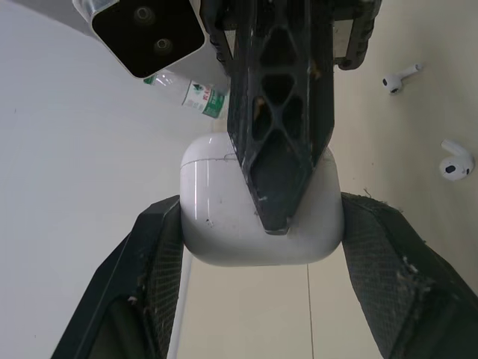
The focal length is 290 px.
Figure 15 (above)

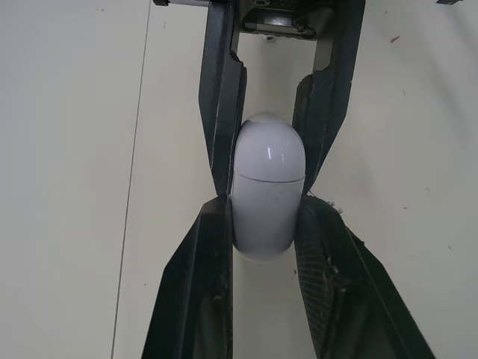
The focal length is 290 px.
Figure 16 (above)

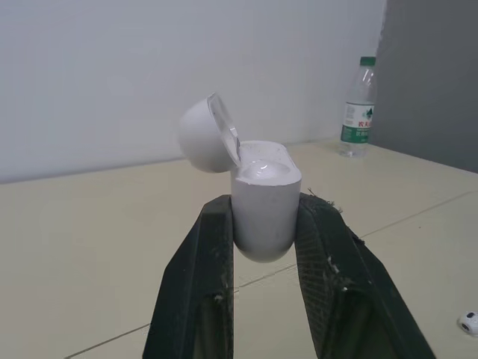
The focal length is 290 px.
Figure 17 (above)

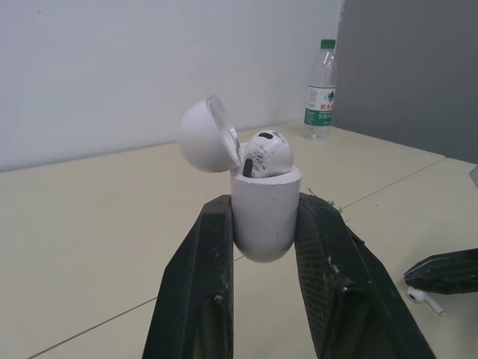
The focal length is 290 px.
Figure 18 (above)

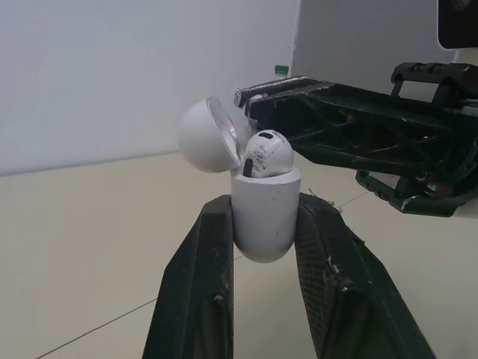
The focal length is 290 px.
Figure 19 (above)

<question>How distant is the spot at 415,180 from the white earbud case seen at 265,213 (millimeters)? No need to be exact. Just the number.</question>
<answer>66</answer>
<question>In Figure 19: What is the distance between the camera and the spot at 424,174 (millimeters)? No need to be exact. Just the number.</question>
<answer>107</answer>
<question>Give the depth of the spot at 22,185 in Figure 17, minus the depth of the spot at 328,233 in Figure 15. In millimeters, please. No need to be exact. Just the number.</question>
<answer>397</answer>
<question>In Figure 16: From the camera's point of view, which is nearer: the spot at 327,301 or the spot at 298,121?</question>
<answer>spot at 327,301</answer>
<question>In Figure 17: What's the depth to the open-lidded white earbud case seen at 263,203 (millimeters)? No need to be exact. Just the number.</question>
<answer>80</answer>
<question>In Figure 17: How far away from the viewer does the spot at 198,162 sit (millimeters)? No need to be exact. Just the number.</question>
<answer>82</answer>
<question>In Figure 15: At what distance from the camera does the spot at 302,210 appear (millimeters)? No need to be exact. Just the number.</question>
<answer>85</answer>
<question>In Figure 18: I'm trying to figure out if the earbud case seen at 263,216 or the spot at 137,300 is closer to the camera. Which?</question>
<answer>earbud case seen at 263,216</answer>
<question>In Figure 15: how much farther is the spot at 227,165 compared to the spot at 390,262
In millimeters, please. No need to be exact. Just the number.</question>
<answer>23</answer>
